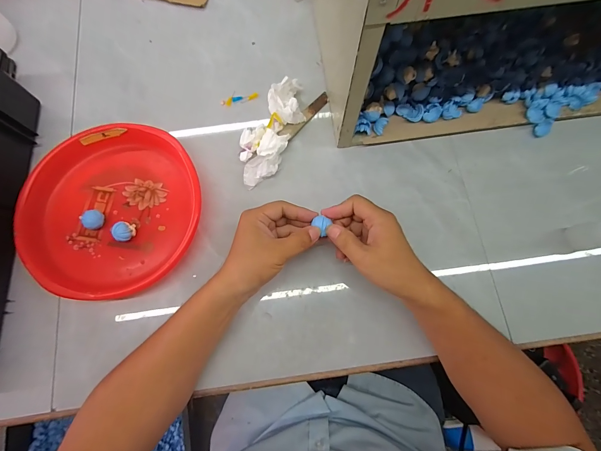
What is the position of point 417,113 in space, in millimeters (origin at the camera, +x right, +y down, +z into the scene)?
(179, -171, 449)

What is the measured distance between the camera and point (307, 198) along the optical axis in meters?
0.440

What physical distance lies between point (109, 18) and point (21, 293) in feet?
1.603

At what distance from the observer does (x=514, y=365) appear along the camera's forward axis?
0.319 meters

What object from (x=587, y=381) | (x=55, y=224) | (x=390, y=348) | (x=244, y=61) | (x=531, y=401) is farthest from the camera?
(x=587, y=381)

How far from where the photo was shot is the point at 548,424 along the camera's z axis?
1.000 ft

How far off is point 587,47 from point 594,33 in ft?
0.086

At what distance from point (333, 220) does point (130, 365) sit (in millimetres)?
284

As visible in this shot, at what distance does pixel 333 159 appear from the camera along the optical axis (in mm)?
455

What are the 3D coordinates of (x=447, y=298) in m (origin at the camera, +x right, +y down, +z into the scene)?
(0.161, 0.080, 0.320)

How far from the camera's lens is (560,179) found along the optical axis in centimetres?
43.7

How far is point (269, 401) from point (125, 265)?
317mm

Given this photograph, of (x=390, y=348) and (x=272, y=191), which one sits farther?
(x=272, y=191)

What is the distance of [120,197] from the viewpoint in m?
0.442

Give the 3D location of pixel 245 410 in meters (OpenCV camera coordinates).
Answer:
(-0.094, 0.314, 0.497)

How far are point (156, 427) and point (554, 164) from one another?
0.633 meters

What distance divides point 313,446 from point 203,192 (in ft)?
1.252

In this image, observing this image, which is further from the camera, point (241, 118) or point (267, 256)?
point (241, 118)

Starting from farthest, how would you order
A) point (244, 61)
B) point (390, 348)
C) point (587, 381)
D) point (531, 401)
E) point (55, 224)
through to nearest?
point (587, 381) → point (244, 61) → point (55, 224) → point (390, 348) → point (531, 401)

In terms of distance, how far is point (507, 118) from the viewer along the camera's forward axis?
448mm

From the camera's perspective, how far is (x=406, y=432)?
477 millimetres

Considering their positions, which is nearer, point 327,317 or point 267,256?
point 267,256

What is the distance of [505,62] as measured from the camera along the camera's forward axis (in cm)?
45.7
